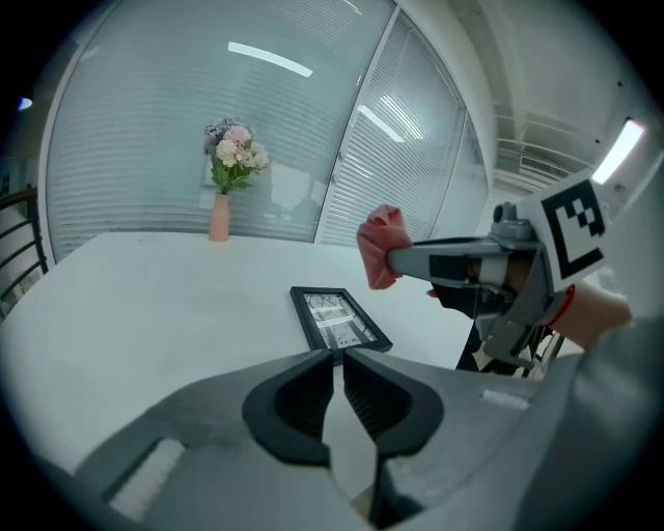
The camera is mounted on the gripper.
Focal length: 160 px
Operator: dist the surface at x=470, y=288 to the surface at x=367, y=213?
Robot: 68.6 centimeters
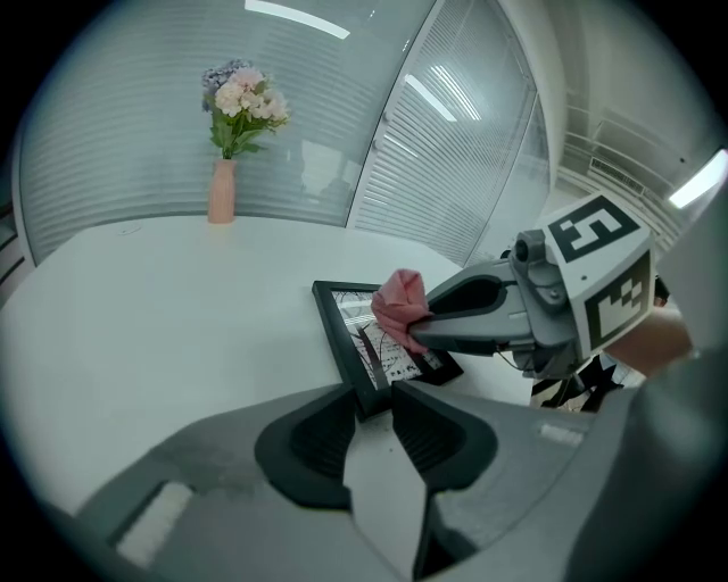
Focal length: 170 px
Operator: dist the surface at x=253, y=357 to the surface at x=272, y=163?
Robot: 46.0 centimeters
